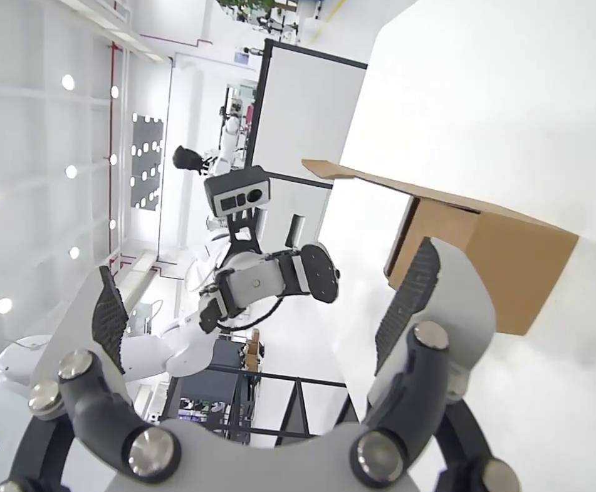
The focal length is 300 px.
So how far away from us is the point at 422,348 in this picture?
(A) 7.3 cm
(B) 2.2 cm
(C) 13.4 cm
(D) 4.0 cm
A

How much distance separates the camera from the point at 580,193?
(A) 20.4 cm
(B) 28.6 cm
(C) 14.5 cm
A

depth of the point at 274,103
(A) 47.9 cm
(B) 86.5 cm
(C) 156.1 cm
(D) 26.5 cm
B

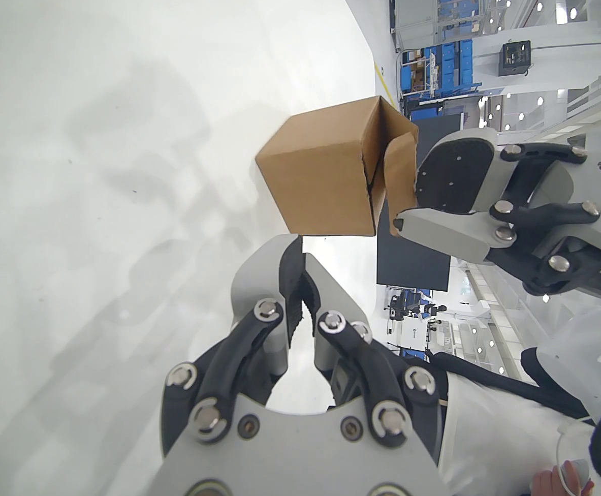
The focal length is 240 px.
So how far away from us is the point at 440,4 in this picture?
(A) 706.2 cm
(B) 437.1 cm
B

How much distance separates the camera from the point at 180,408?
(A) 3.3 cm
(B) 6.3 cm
B

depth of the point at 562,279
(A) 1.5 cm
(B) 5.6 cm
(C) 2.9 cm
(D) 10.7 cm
D

